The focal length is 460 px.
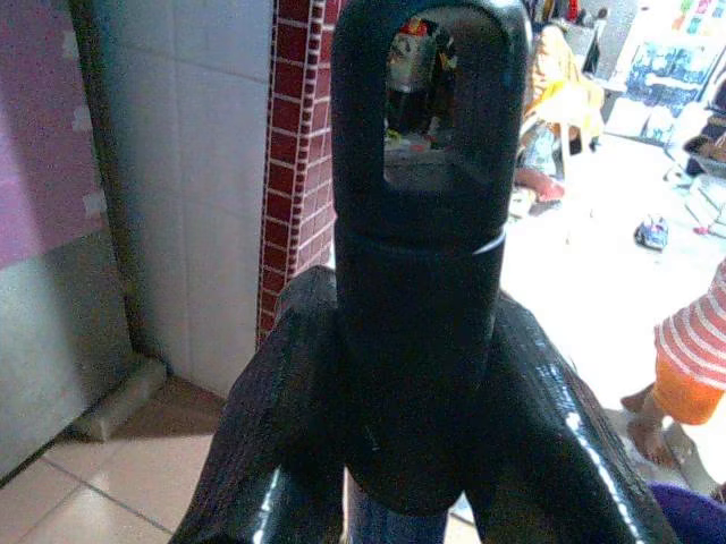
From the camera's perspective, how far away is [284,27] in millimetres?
646

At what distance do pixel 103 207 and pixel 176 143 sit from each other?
17.1cm

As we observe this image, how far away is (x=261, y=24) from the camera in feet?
2.18

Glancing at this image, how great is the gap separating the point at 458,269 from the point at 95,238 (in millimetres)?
906

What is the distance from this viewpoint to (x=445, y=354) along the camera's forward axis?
0.201 ft

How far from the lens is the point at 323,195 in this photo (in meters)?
0.85

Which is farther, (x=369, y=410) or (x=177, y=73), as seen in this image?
(x=177, y=73)

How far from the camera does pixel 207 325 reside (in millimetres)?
1014

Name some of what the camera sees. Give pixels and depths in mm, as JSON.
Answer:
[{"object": "broom handle", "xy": [424, 285], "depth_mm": 57}]

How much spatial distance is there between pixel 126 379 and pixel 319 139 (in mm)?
696

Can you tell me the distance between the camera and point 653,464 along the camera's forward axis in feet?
3.69

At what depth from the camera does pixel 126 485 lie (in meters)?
0.90

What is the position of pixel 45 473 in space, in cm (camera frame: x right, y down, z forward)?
(-61.8, 40.7, 89.9)

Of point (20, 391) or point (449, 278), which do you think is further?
point (20, 391)

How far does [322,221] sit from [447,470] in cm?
82.2

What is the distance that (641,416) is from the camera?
4.042 feet

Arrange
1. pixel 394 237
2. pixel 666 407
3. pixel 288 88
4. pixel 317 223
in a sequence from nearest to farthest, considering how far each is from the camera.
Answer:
pixel 394 237 → pixel 288 88 → pixel 317 223 → pixel 666 407

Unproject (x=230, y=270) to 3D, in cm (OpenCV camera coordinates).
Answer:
(-26.0, 1.1, 91.1)
